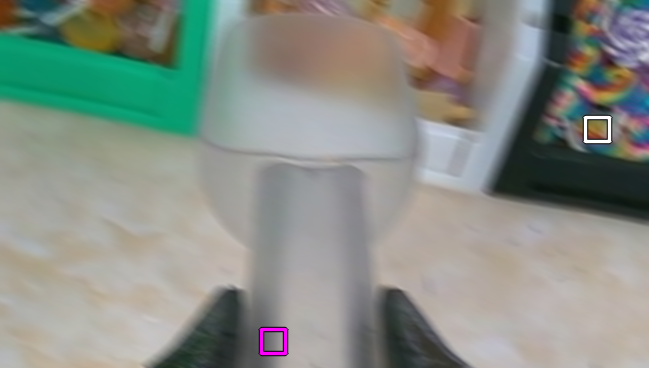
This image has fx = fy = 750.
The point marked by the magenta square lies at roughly 12.5 centimeters from the camera.
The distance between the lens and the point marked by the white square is 32.8 centimeters.
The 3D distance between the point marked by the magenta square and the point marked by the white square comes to 24.6 centimeters.
